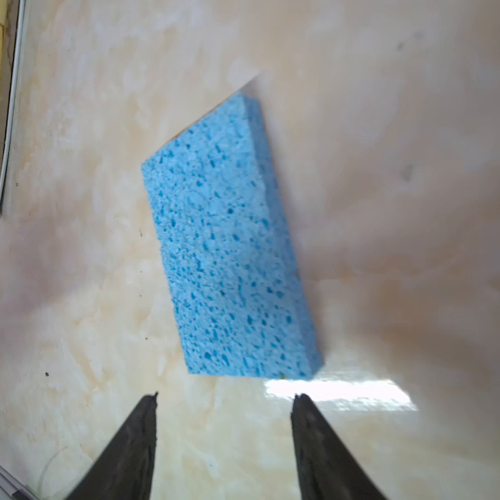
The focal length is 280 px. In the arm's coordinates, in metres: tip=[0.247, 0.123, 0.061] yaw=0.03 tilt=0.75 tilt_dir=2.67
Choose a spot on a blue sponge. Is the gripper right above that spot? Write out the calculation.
Blue sponge: pixel (243, 316)
Where the gripper would land: (276, 361)
Gap right in the picture ≈ -0.019 m
Gap up in the picture ≈ 0.016 m
Picture right, in the arm's axes = (cos(yaw), sin(yaw)) = (cos(0.03), sin(0.03)) = (1.000, 0.030)
Picture up, in the arm's axes = (-sin(yaw), cos(yaw)) = (-0.030, 1.000)
Move = gap right · picture right + gap up · picture up = -0.019 · (1.000, 0.030) + 0.016 · (-0.030, 1.000) = (-0.019, 0.015) m
Goal = tip + move = (0.247, 0.123) + (-0.019, 0.015) = (0.228, 0.138) m
Length of the move = √((-0.019)² + 0.015²) = 0.024 m
Lined up (within 0.02 m)? 0.024 ≥ 0.02, so no
